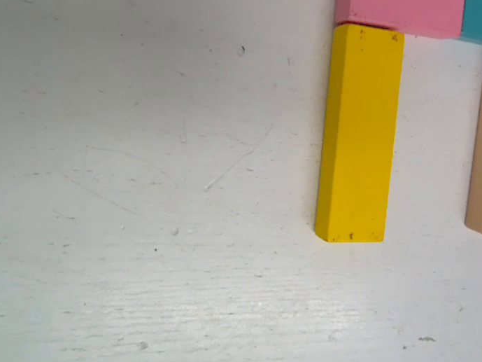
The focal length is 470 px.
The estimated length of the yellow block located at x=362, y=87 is 8.8 centimeters.
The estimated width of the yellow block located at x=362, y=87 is 3.2 centimeters.
